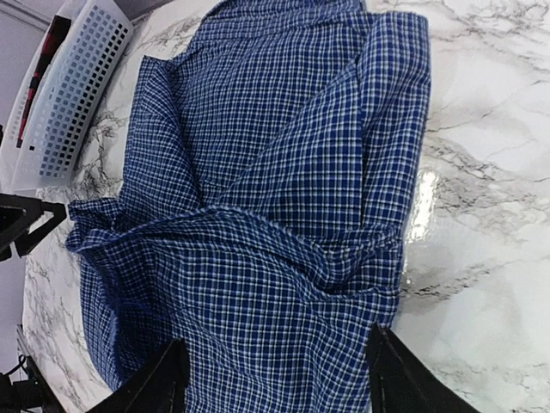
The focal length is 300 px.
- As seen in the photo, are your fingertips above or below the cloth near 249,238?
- Below.
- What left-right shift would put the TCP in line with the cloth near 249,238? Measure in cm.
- Left by 1.1 cm.
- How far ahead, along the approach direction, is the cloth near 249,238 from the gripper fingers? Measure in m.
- 0.081 m.
